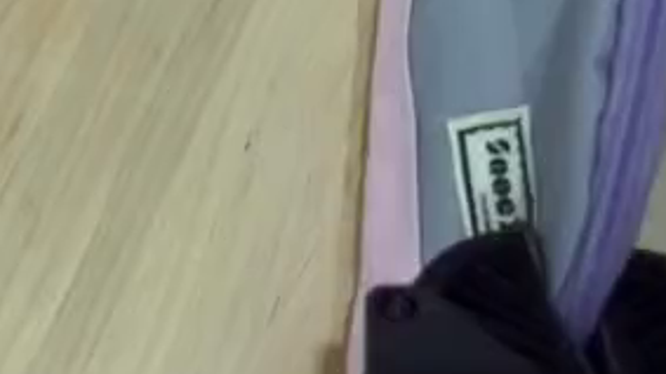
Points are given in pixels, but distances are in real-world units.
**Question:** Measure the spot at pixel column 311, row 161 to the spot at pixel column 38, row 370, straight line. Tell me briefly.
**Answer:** Roughly 100 millimeters in a straight line.

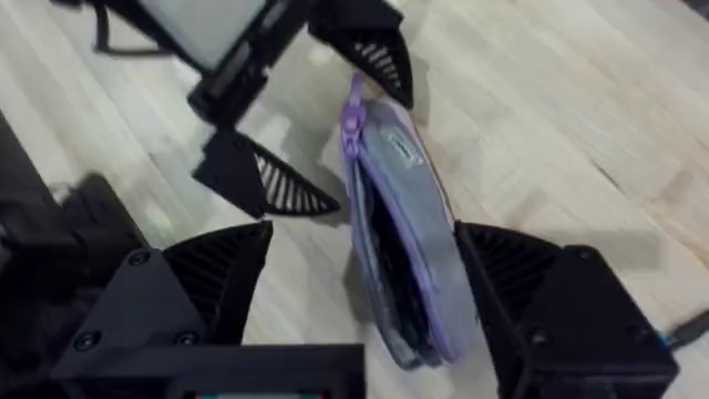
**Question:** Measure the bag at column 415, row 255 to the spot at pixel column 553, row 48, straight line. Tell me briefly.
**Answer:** Roughly 228 millimeters in a straight line.

